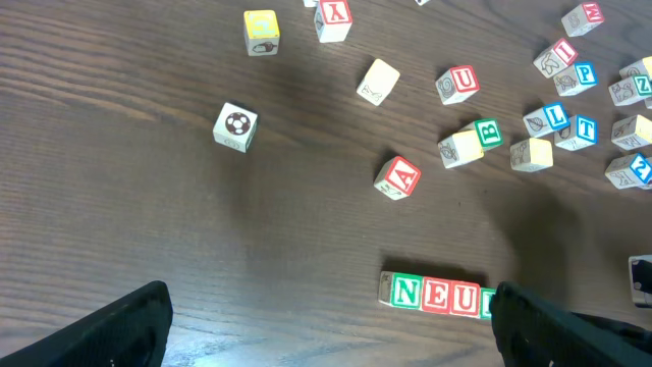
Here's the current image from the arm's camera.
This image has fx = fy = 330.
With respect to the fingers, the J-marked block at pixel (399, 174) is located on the right.
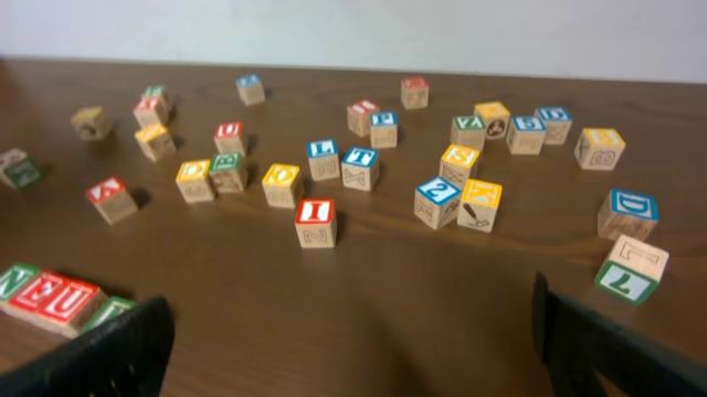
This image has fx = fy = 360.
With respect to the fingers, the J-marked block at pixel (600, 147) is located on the right.
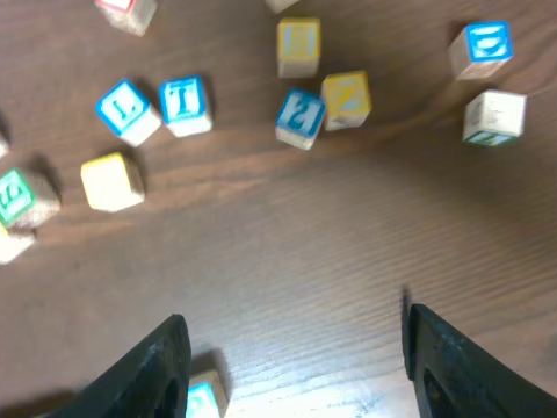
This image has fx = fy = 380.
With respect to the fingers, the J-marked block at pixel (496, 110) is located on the right.
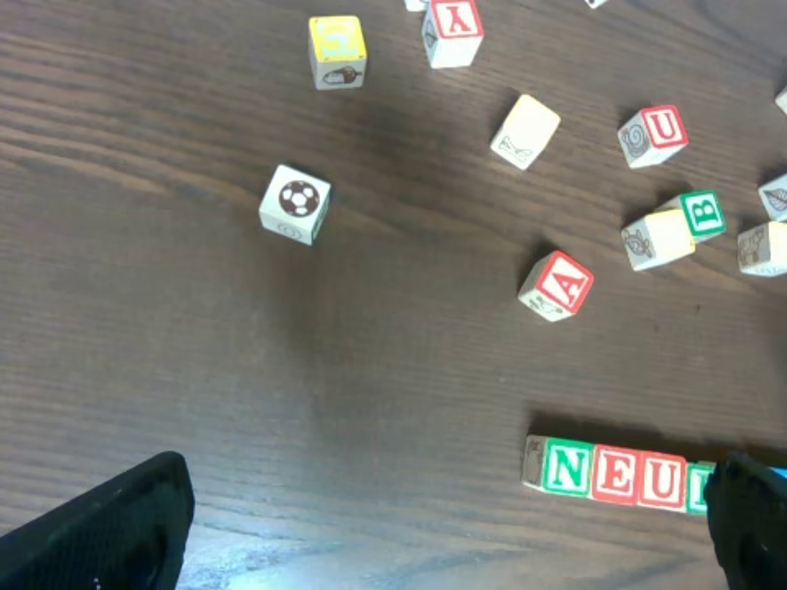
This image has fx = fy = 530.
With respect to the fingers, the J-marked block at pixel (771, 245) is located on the right.
